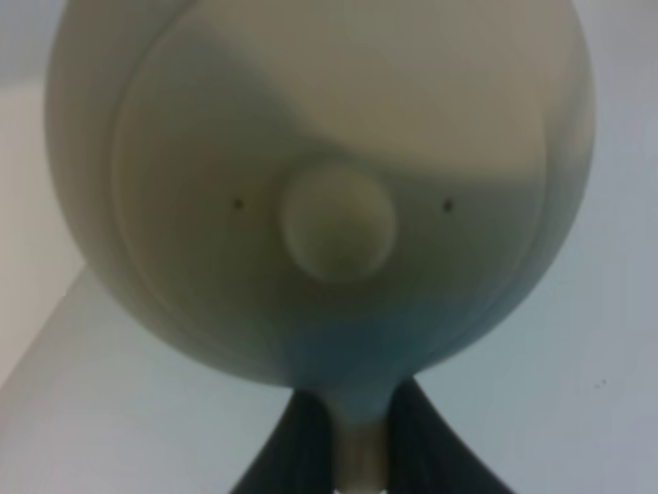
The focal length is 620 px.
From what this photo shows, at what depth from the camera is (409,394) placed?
10.5cm

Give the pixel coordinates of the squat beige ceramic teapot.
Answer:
[329, 185]

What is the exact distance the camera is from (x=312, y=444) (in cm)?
9.1

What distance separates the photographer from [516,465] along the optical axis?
24.6cm

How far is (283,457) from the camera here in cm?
8.8

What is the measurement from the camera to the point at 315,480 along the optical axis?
8.4 cm

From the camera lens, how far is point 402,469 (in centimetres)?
9.5

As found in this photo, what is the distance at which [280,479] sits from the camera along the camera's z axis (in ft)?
0.273
